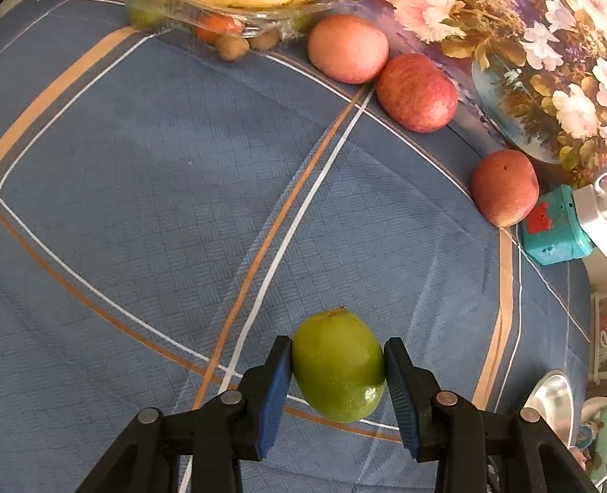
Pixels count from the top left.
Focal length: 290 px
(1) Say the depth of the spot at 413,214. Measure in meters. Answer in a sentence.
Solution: The depth of the spot at 413,214 is 0.210 meters.
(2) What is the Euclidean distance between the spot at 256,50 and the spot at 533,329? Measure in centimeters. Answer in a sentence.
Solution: The real-world distance between the spot at 256,50 and the spot at 533,329 is approximately 40.5 centimeters.
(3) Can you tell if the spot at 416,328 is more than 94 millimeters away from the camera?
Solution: Yes.
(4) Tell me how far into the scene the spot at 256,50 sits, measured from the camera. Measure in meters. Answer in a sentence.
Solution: Seen from the camera, the spot at 256,50 lies at a depth of 0.208 meters.
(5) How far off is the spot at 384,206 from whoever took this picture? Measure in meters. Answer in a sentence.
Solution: The distance from the camera to the spot at 384,206 is 0.201 meters.
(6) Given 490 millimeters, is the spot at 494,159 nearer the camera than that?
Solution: Yes.
